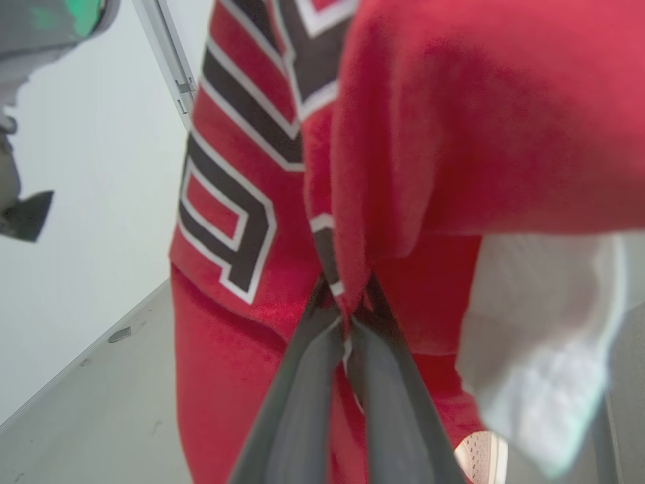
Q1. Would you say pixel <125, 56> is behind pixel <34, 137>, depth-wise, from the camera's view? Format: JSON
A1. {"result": true}

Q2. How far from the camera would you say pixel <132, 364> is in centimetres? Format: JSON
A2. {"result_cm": 77.2}

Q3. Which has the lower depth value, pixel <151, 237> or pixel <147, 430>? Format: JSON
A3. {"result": "pixel <147, 430>"}

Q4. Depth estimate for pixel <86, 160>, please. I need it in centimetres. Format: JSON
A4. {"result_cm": 68.3}

